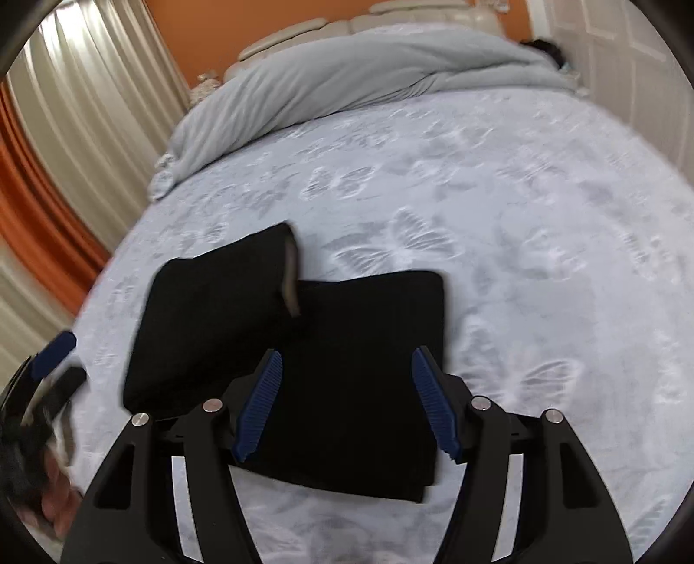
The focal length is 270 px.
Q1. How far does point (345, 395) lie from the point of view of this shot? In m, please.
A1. 0.193 metres

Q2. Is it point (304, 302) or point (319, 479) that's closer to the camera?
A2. point (319, 479)

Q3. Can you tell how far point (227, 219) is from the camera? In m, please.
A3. 0.471 metres

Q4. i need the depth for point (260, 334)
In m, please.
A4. 0.226 metres

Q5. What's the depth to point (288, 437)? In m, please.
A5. 0.181 metres

